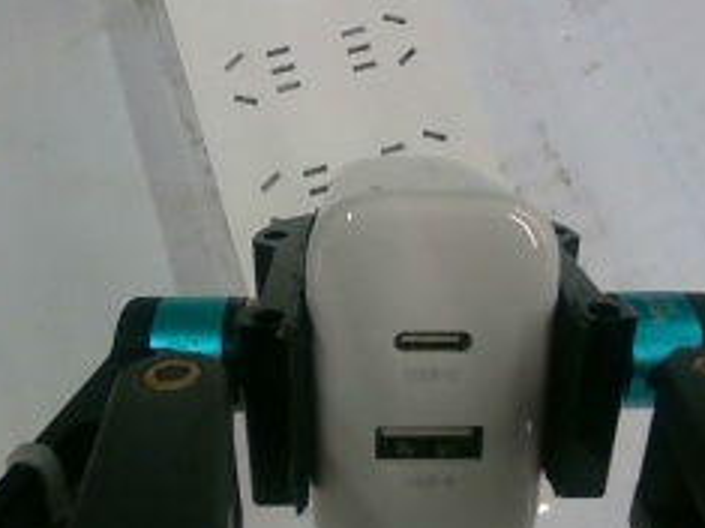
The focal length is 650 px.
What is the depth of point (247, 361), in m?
0.086
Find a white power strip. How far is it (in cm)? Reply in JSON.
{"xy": [319, 55], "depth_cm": 20.6}
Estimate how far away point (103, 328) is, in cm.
21.9
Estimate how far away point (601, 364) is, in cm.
8.6
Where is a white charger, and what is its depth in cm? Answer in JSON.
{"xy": [433, 253], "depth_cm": 8.8}
